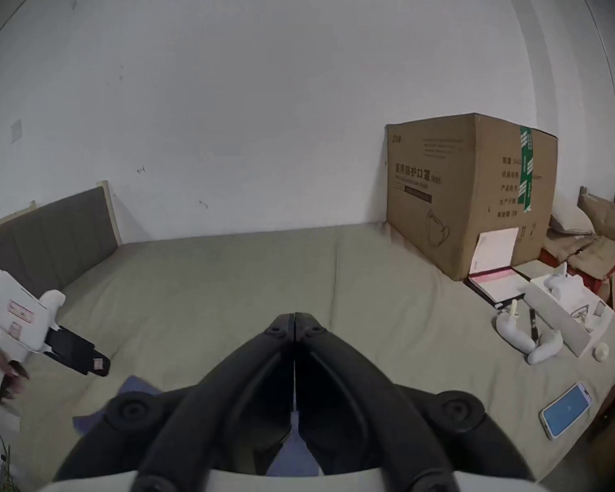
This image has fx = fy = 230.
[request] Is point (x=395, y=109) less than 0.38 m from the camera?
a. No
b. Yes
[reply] a
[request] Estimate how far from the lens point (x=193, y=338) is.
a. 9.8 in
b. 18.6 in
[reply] b
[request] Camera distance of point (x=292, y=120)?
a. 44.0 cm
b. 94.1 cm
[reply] b
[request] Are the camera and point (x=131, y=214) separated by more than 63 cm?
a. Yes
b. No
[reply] a
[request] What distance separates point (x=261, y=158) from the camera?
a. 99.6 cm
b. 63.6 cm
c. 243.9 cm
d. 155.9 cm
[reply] a
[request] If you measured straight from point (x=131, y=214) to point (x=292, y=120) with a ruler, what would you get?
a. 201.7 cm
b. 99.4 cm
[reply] b
